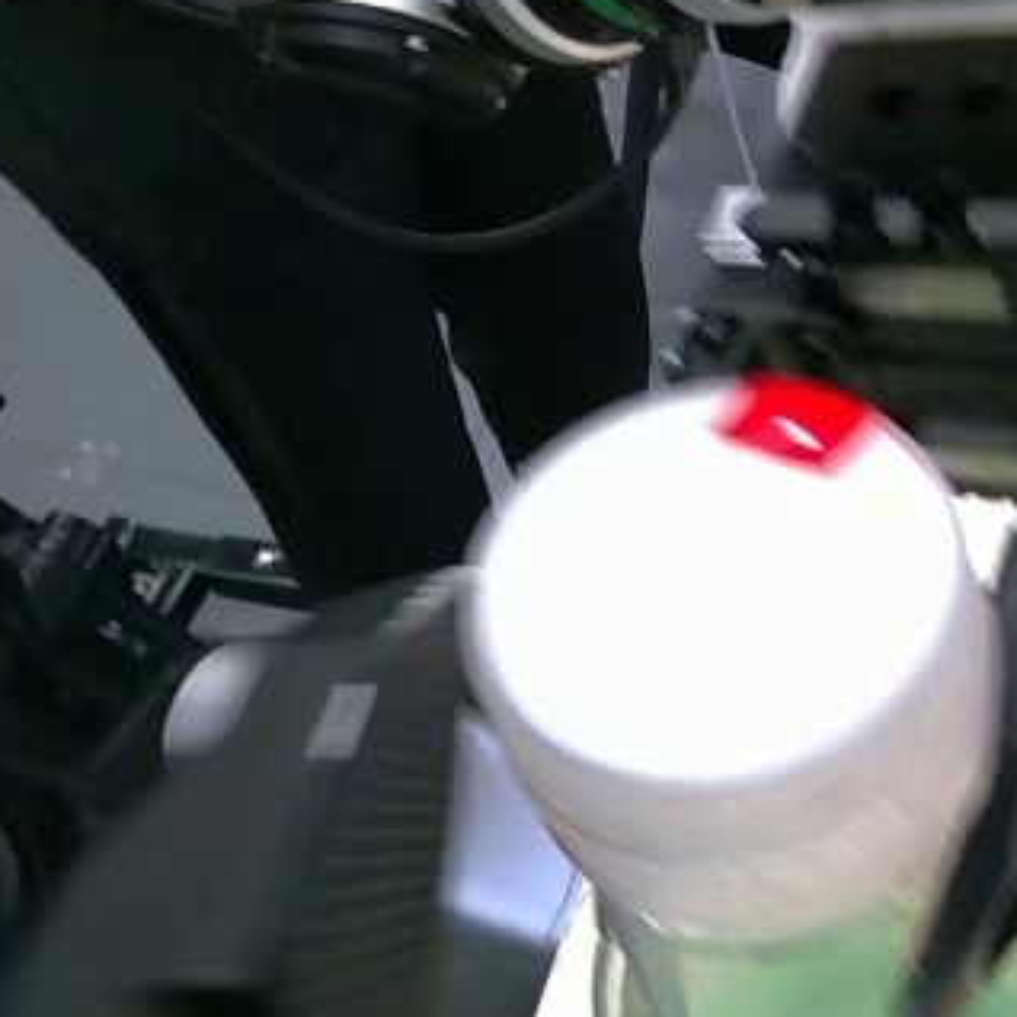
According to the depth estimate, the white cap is 8.6 cm from the camera.
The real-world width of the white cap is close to 3.4 cm.
